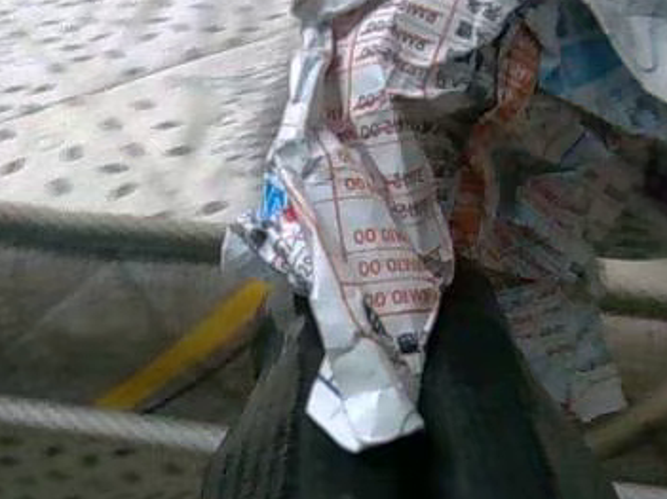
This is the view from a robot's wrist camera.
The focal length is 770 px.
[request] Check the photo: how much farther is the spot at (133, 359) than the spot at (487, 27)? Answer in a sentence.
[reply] It's 6.5 in deeper.
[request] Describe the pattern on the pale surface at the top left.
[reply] rows of dark oval spots
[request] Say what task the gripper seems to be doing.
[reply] picking up crumpled waste
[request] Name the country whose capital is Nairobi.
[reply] Kenya
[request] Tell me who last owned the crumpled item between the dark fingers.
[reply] can't tell from the photo
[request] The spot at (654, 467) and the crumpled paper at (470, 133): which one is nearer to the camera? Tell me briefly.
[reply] The crumpled paper at (470, 133), by the look of it.
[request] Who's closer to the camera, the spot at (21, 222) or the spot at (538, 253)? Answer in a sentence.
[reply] It looks like the spot at (538, 253) is nearer.
